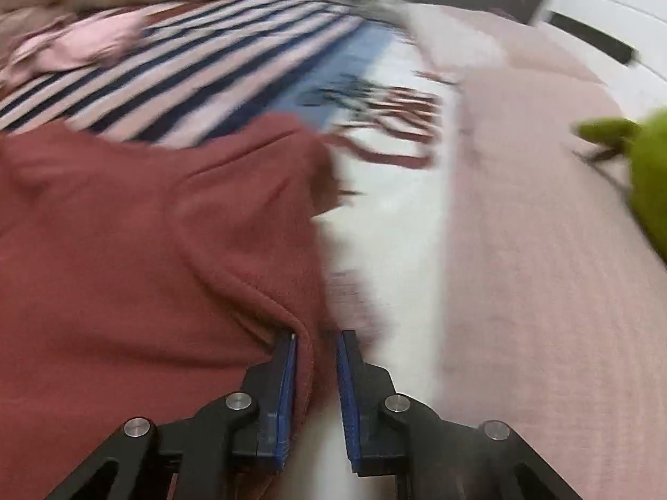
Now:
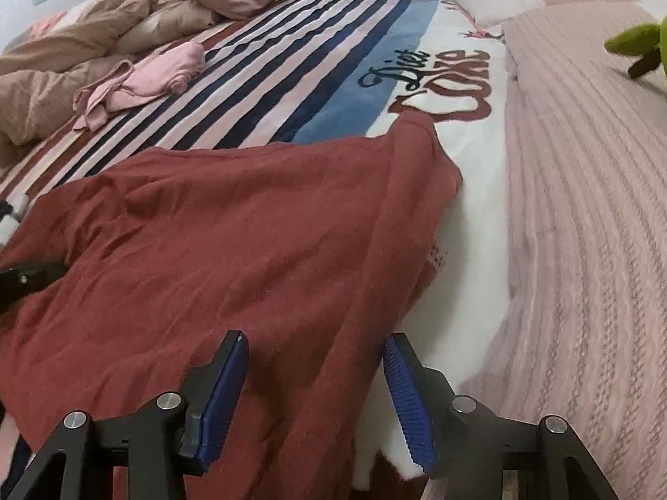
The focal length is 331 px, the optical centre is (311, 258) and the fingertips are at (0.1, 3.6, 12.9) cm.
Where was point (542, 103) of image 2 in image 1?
[495, 168]
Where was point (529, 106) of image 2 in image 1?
[482, 169]
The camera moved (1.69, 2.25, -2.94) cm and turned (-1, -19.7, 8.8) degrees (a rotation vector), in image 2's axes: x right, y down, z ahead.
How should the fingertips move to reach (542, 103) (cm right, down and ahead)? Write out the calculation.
Match in image 1: (495, 168)
Lens distortion: too large to triangulate
Depth by eye ~ 18.4 cm
Right of the camera ~ 17.6 cm
Down from the camera ~ -11.8 cm
From the fingertips = (right, down, depth) - fingertips = (17.6, -11.8, 18.4) - (0.1, 3.6, 12.9) = (17.5, -15.4, 5.5) cm
If I closed now, would that point be between the fingertips? no
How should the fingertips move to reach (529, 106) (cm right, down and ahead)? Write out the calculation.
Match in image 1: (482, 169)
Lens distortion: too large to triangulate
Depth by eye ~ 20.1 cm
Right of the camera ~ 17.5 cm
Down from the camera ~ -12.2 cm
From the fingertips = (right, down, depth) - fingertips = (17.5, -12.2, 20.1) - (0.1, 3.6, 12.9) = (17.4, -15.8, 7.2) cm
If I closed now, would that point be between the fingertips? no
